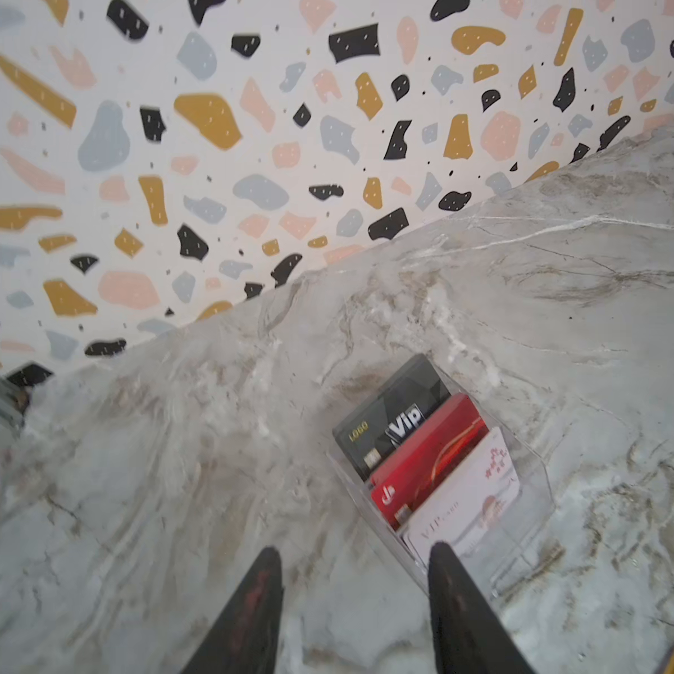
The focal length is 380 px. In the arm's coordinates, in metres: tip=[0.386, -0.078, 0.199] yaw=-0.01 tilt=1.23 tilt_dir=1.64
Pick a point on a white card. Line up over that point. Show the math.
White card: pixel (463, 501)
Going straight down, the gripper lands at: (415, 671)
Error right in the picture ≈ 0.043 m
Error up in the picture ≈ 0.073 m
Picture right, in the arm's axes = (cos(yaw), sin(yaw)) = (cos(-0.01), sin(-0.01)) = (1.000, -0.010)
Picture up, in the arm's axes = (-sin(yaw), cos(yaw)) = (0.010, 1.000)
Move = error right · picture right + error up · picture up = 0.043 · (1.000, -0.010) + 0.073 · (0.010, 1.000) = (0.044, 0.073) m
Target = tip + move = (0.386, -0.078) + (0.044, 0.073) = (0.430, -0.005) m
Distance to move = √(0.044² + 0.073²) = 0.085 m
Lined up before the move (within 0.02 m)? 0.085 ≥ 0.02, so no
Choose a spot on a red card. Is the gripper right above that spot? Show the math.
Red card: pixel (429, 461)
Going straight down, the gripper lands at: (415, 671)
Error right in the picture ≈ 0.026 m
Error up in the picture ≈ 0.096 m
Picture right, in the arm's axes = (cos(yaw), sin(yaw)) = (cos(-0.01), sin(-0.01)) = (1.000, -0.010)
Picture up, in the arm's axes = (-sin(yaw), cos(yaw)) = (0.010, 1.000)
Move = error right · picture right + error up · picture up = 0.026 · (1.000, -0.010) + 0.096 · (0.010, 1.000) = (0.027, 0.096) m
Target = tip + move = (0.386, -0.078) + (0.027, 0.096) = (0.413, 0.018) m
Distance to move = √(0.027² + 0.096²) = 0.100 m
Lined up (within 0.02 m)? 0.100 ≥ 0.02, so no
